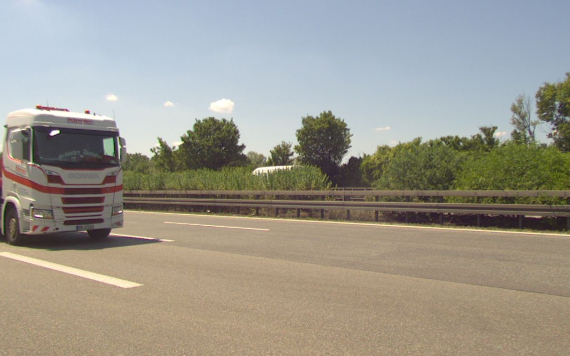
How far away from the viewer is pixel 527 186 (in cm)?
1536

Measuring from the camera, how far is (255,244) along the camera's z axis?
1326 centimetres

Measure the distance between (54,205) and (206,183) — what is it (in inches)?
460

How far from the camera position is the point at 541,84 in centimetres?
3799

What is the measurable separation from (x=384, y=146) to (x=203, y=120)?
27.5 m

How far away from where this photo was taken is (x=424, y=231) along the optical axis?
619 inches

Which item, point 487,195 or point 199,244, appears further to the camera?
point 487,195

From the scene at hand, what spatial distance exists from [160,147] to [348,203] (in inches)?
2008

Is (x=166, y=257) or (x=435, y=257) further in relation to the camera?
(x=166, y=257)

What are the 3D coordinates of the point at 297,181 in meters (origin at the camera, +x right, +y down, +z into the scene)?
(0.57, 0.13, 22.93)

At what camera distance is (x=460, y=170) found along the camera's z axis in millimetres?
18769

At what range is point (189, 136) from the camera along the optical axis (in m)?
63.1

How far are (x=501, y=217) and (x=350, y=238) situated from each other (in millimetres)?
7877

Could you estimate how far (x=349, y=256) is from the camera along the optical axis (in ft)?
34.9

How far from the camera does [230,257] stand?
1083cm

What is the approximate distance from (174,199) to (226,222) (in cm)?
950

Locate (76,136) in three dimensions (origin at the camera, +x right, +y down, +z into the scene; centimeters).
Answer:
(-623, -120, 1578)

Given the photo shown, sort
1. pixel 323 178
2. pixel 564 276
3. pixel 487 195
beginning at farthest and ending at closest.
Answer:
pixel 323 178 > pixel 487 195 > pixel 564 276

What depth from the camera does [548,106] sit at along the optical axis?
125 ft

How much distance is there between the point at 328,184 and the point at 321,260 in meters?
13.3

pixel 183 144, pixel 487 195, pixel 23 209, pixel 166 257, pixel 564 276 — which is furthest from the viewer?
pixel 183 144

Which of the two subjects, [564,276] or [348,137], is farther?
[348,137]

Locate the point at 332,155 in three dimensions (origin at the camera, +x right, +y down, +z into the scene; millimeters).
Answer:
(4685, -2151, 50869)
